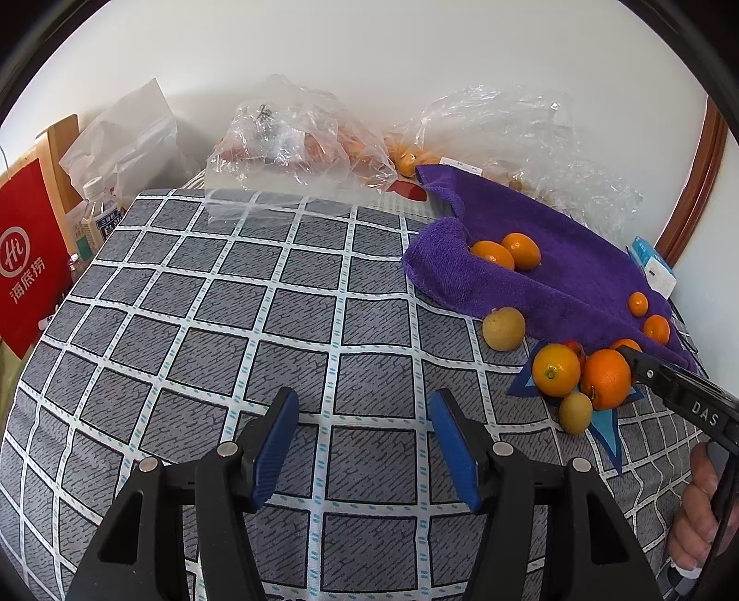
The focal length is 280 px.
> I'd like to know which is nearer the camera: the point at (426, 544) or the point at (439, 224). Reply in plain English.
the point at (426, 544)
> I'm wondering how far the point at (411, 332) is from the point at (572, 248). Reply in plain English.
My estimate is 12.0 inches.
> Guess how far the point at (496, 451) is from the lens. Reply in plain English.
The depth is 2.8 inches.
